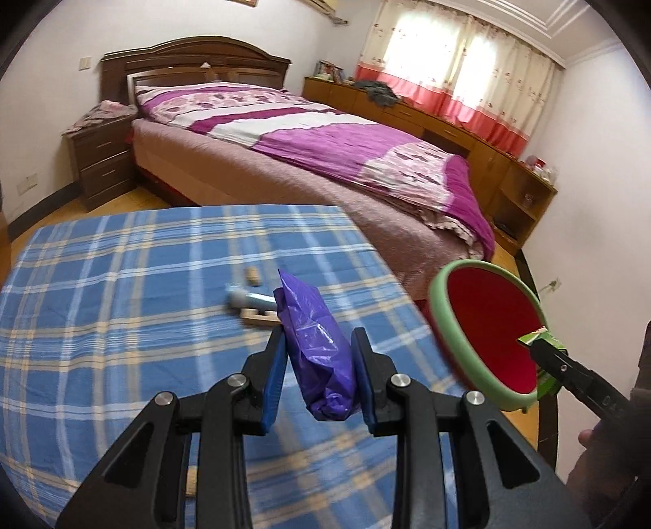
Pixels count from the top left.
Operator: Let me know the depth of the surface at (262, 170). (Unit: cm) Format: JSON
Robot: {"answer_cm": 78.7}
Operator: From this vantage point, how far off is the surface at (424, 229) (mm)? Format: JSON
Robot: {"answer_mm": 671}
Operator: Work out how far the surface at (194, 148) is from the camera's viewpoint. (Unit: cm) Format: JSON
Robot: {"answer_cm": 87.4}
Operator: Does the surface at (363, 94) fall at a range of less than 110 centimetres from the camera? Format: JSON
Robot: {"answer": false}
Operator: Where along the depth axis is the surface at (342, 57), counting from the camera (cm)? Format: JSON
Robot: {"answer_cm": 259.8}
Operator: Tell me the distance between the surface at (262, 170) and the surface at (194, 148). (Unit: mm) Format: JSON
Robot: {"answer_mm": 393}
